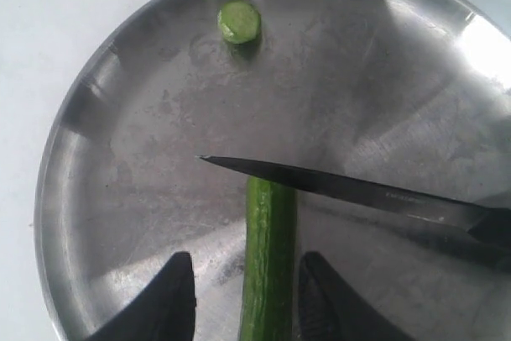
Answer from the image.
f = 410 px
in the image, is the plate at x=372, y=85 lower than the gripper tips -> Nope.
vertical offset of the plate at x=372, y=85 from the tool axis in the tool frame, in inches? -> Up 1.5in.
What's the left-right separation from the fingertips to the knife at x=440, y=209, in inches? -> Right 3.3in.
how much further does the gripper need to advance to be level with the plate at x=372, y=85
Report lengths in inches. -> About 4.7in.
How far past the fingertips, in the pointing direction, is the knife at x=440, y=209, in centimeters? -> About 6.2cm.
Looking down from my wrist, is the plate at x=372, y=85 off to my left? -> Nope.
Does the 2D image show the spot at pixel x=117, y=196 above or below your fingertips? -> Above.
